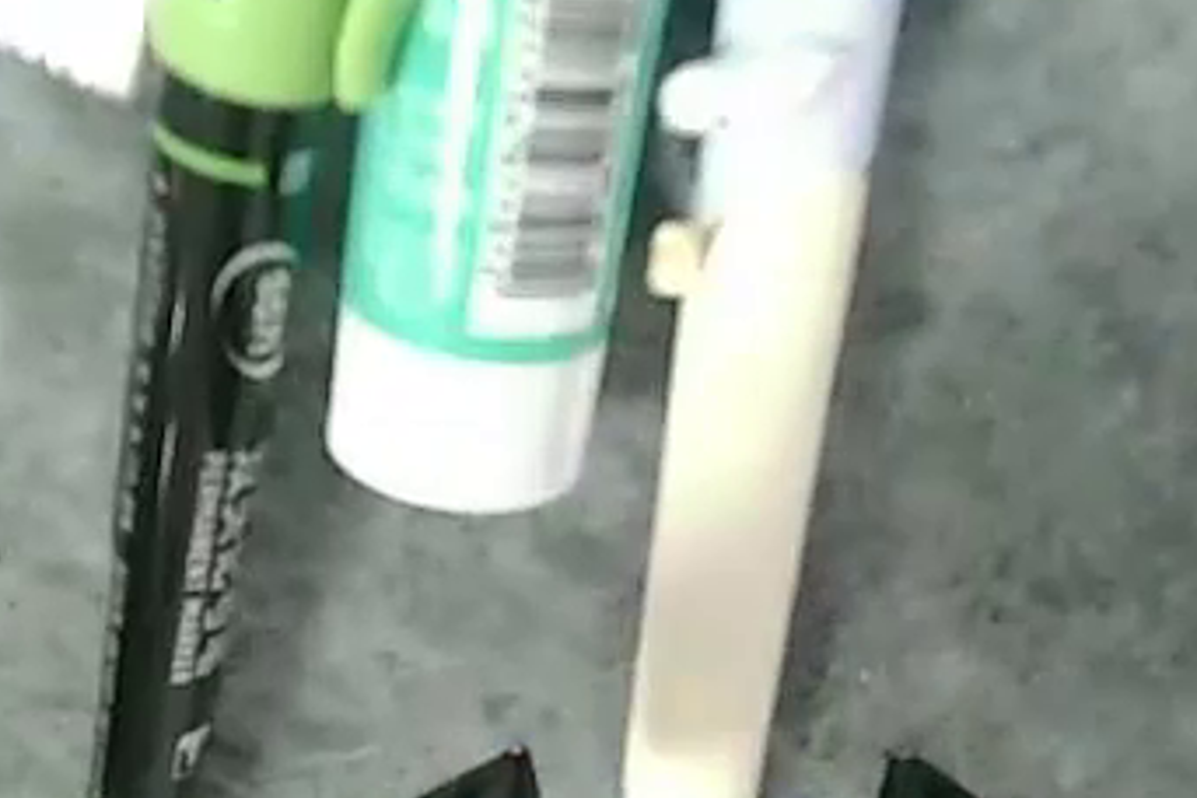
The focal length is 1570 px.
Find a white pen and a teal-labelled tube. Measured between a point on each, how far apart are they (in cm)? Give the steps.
White pen: pixel (736, 491), depth ≈ 11.8 cm
Teal-labelled tube: pixel (526, 113), depth ≈ 9.8 cm
Difference in the image plane ≈ 2.6 cm
Depth difference = 11.8 - 9.8 = 2.0 cm
Distance = sqrt(difference in the image plane^2 + depth difference^2) = sqrt(2.6^2 + 2.0^2) = 3.3 cm
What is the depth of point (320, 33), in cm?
9.5
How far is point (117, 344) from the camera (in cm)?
12.7
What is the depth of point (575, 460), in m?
0.117
